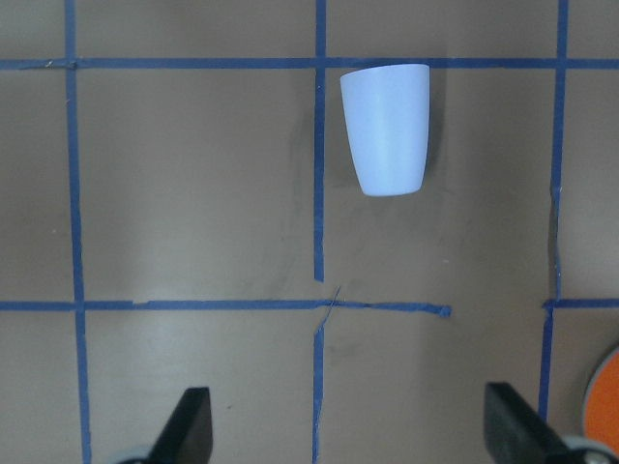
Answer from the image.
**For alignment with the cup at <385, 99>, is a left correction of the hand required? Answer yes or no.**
No.

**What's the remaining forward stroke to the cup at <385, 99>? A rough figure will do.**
23 centimetres.

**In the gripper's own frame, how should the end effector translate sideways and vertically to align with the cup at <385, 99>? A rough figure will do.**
5 centimetres right and 15 centimetres up.

